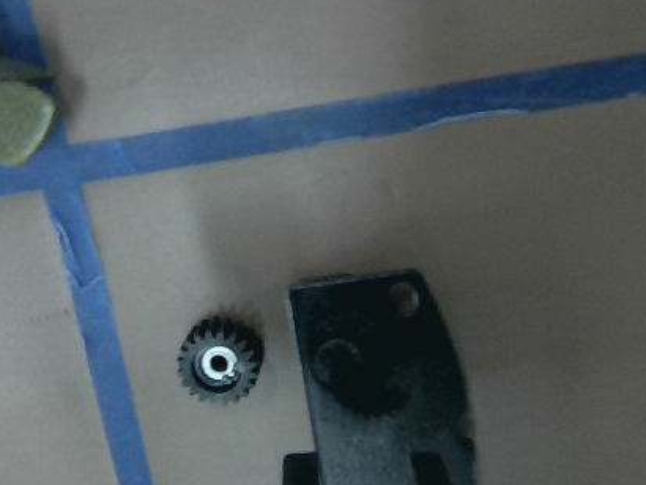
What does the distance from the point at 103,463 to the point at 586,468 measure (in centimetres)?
13.6

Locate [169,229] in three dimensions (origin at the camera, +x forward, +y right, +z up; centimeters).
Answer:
(19.0, -4.0, 0.4)

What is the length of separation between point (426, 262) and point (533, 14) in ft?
0.216

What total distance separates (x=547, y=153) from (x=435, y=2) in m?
0.046

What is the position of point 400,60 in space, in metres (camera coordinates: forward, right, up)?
(0.178, 0.019, 0.044)

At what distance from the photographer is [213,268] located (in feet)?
0.631

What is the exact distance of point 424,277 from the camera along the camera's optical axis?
19.1cm

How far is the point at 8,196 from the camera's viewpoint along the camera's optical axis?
18.9cm

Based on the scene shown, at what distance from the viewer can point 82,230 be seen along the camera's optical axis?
0.625 ft

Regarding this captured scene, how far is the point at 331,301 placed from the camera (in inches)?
7.23

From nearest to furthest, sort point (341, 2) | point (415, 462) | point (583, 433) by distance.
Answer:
point (415, 462) < point (341, 2) < point (583, 433)

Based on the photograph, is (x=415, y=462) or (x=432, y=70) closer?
(x=415, y=462)

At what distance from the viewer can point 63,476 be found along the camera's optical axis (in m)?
0.209

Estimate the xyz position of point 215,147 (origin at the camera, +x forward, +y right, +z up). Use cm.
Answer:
(18.4, -2.7, 2.4)

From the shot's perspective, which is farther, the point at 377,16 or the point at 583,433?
the point at 583,433

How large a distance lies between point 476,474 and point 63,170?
13.9 cm

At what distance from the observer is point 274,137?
18.4cm

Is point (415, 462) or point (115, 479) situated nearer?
point (415, 462)

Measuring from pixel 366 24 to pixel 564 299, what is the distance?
8.7 centimetres

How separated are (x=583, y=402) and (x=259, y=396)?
3.46 inches

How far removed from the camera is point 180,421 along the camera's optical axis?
20.4 centimetres

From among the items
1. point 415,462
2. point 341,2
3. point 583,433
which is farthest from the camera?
point 583,433

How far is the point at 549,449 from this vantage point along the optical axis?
20.3 centimetres
